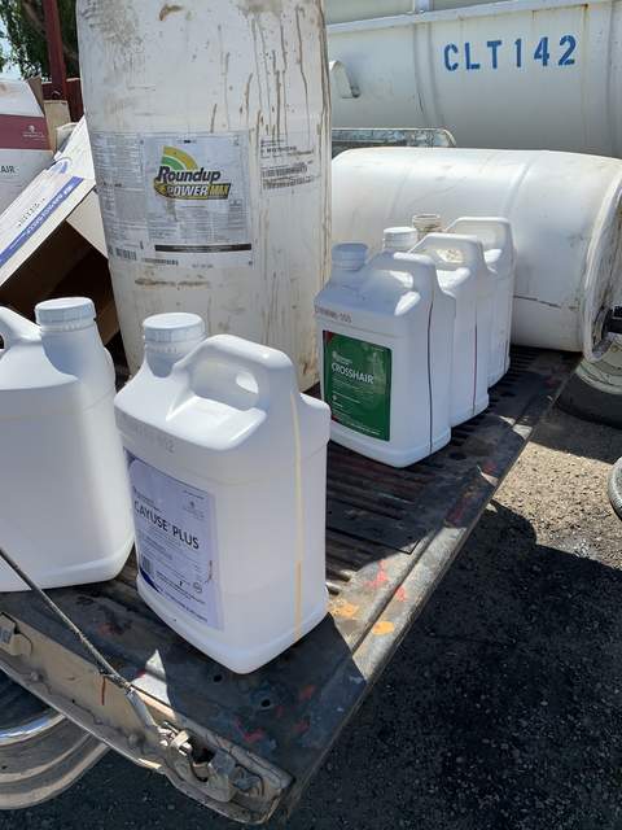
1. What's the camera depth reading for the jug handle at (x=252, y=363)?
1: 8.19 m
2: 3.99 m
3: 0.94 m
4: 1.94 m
3
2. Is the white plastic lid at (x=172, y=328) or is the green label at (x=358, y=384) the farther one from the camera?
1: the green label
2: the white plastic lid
1
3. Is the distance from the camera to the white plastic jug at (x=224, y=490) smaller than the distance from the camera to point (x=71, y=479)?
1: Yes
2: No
1
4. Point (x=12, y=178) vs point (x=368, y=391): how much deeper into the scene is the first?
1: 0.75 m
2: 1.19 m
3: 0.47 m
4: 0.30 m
3
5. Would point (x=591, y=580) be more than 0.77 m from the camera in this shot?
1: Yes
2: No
1
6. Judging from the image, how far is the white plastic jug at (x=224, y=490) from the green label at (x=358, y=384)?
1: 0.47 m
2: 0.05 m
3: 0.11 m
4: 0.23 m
1
